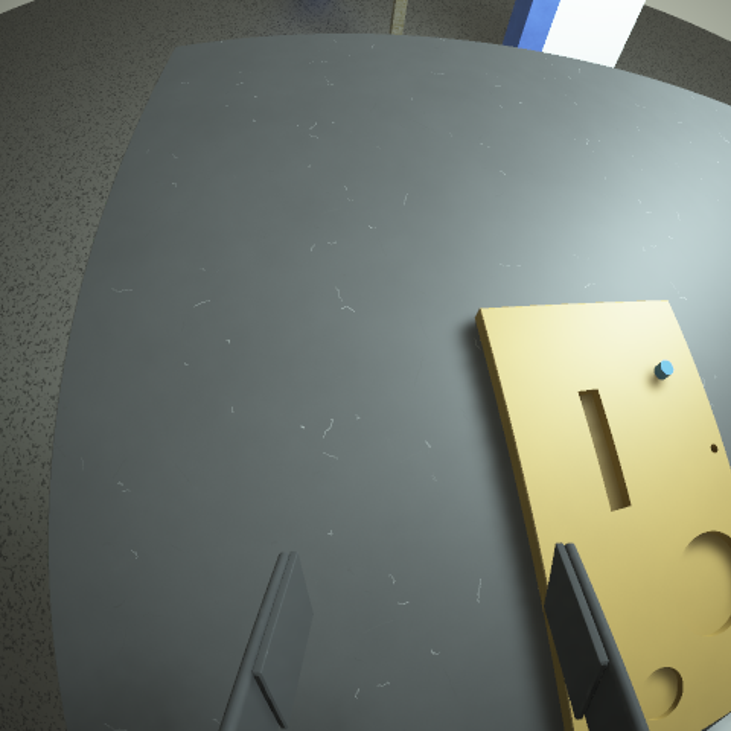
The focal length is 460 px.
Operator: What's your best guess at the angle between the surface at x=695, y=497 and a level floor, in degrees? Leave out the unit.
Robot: 0
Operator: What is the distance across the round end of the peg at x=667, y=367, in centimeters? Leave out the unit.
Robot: 0.8
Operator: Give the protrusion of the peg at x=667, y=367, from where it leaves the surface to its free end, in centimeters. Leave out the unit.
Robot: 0.6
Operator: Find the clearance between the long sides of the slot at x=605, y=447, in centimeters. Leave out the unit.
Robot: 1.1
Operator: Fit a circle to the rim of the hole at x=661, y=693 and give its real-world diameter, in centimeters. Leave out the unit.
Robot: 2.5
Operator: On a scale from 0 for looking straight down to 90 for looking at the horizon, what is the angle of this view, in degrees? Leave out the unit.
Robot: 26
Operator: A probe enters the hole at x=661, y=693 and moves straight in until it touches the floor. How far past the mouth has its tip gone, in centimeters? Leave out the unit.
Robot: 0.4
